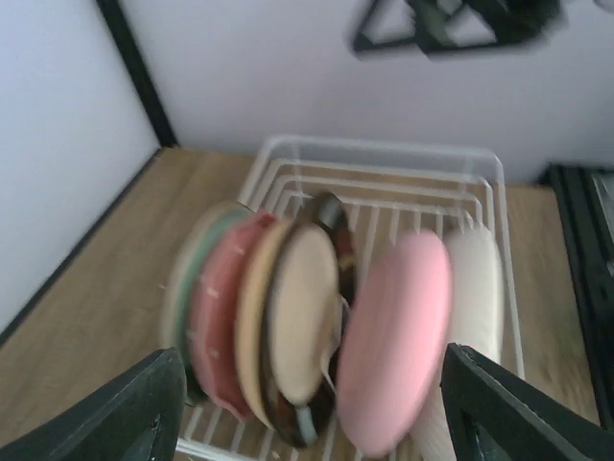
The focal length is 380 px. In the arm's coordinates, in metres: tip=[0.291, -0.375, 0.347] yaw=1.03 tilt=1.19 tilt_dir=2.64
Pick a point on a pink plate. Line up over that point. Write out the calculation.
Pink plate: at (214, 307)
Where the gripper would land: below the image
Error right in the image ≈ -0.091 m
Error up in the image ≈ 0.116 m
Image right, in the arm's axes = (cos(yaw), sin(yaw)) = (cos(1.03), sin(1.03)) = (0.515, 0.857)
Image up, in the arm's axes = (-sin(yaw), cos(yaw)) = (-0.857, 0.515)
Move = error right × image right + error up × image up = -0.091 × (0.515, 0.857) + 0.116 × (-0.857, 0.515) = (-0.146, -0.018) m
New position = tip + move = (0.291, -0.375) + (-0.146, -0.018) = (0.145, -0.393) m
Distance to move = √((-0.146)² + (-0.018)²) = 0.147 m
Already lined up (within 0.02 m)? 0.147 ≥ 0.02, so no
